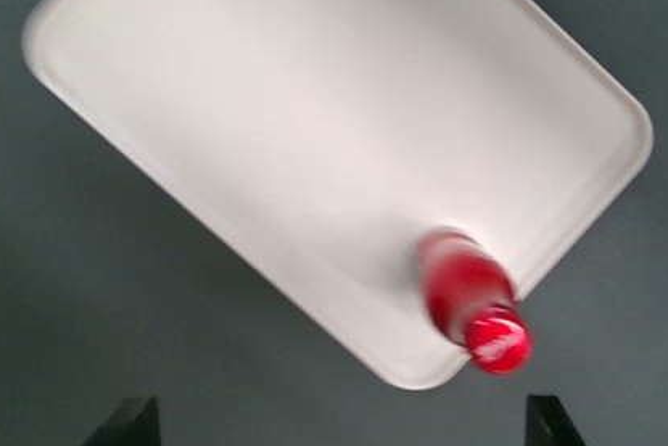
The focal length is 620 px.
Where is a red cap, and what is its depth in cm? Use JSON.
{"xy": [496, 343], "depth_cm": 30.0}
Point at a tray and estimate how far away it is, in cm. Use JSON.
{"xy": [303, 97], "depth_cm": 42.8}
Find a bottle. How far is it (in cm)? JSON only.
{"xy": [464, 290], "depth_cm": 33.2}
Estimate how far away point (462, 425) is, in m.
0.457
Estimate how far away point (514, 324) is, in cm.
30.3
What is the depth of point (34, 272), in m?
0.431
